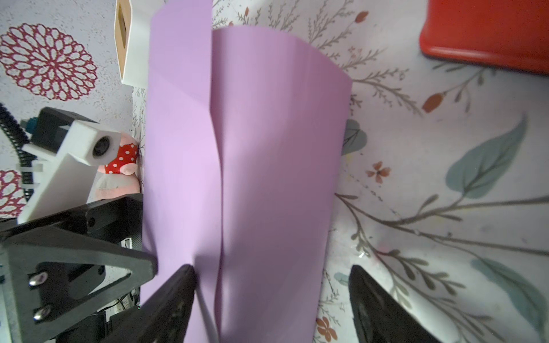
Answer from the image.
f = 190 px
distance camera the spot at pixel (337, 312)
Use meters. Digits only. 0.121
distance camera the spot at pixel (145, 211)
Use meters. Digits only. 0.140
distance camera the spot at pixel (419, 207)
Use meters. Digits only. 0.092
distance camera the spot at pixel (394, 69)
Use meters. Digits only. 0.099
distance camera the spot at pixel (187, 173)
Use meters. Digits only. 0.089
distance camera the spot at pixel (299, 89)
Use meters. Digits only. 0.074
